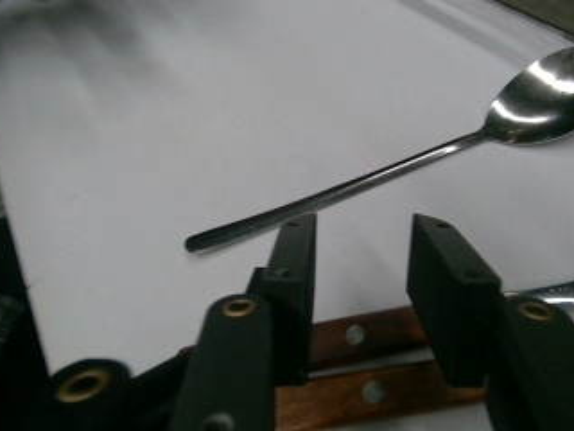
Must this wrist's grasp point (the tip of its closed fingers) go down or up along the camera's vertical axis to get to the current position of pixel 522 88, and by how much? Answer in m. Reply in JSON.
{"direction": "up", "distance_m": 0.057}

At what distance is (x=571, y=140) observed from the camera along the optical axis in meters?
0.14

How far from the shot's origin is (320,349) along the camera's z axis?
4.72 inches

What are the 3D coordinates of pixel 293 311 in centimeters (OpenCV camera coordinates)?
(0.1, 1.8, 7.2)

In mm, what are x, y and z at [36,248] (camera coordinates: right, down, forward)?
(-115, 15, 191)

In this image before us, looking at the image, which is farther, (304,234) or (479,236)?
(479,236)

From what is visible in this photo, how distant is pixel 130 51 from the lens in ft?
0.86

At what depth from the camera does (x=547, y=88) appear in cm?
14.1

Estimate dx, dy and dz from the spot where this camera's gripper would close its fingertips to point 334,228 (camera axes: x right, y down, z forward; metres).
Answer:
(-0.001, -0.001, 0.041)

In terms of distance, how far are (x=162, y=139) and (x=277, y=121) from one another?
0.203 feet

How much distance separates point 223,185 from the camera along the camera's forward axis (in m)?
0.18

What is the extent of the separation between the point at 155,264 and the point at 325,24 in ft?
0.53

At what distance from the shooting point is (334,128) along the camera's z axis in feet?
0.59

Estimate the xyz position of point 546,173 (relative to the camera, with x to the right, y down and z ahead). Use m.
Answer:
(0.099, -0.016, 0.139)

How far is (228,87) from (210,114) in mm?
20

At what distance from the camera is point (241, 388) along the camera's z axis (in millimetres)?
52

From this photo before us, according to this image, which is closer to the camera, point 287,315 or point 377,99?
point 287,315

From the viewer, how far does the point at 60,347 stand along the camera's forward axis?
0.521ft

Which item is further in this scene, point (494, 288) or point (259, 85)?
point (259, 85)

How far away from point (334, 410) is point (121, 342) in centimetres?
8.7

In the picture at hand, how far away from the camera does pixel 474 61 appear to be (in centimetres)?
17.7

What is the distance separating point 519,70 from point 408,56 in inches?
2.07

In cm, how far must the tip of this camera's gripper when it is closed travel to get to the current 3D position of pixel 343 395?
4.6

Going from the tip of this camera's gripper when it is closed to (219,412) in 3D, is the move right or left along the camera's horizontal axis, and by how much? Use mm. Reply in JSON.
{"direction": "left", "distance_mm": 28}

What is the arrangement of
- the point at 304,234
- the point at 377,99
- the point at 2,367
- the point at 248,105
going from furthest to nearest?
the point at 2,367, the point at 248,105, the point at 377,99, the point at 304,234

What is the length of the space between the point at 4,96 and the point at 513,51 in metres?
0.31

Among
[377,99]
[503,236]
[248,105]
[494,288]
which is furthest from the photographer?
[248,105]
